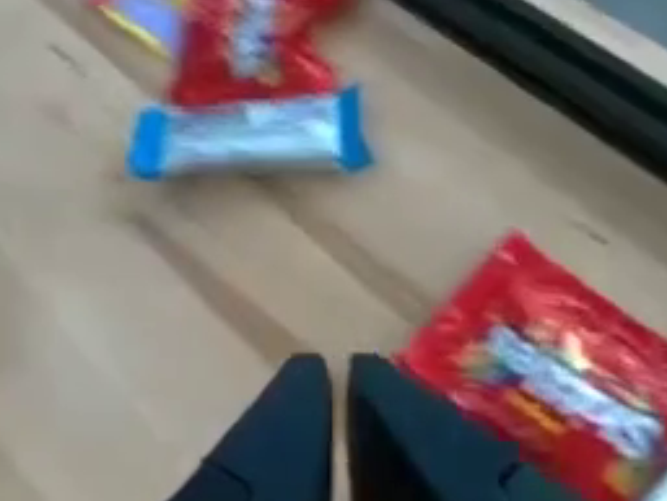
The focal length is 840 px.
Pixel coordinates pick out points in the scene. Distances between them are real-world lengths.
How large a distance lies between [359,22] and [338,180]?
7.2cm

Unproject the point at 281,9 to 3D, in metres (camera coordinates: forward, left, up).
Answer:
(0.334, 0.021, 0.096)

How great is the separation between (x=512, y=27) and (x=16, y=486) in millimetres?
247

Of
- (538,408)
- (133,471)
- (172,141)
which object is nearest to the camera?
(538,408)

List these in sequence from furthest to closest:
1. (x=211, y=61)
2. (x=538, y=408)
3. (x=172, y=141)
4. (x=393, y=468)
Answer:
1. (x=211, y=61)
2. (x=172, y=141)
3. (x=538, y=408)
4. (x=393, y=468)

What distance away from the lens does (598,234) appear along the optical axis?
296 mm

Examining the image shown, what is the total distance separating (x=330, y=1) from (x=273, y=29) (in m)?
0.027

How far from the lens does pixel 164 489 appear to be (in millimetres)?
285

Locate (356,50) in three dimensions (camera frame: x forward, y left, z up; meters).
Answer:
(0.339, -0.009, 0.080)

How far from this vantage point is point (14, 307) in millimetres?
320

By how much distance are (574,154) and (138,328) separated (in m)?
0.170

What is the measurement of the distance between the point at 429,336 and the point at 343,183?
0.229ft

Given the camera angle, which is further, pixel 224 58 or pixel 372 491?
pixel 224 58

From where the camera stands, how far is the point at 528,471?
7.4cm

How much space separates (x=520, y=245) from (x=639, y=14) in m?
1.159

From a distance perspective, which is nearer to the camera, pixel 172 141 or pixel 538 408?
pixel 538 408

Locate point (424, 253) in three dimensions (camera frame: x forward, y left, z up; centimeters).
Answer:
(30.3, -3.2, -0.1)

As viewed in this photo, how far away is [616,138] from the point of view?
305 mm

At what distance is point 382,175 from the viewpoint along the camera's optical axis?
1.041 feet

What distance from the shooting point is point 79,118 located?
0.349 metres

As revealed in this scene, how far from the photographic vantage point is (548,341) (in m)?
0.276

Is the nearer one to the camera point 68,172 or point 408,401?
point 408,401

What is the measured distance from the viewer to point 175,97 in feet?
1.124
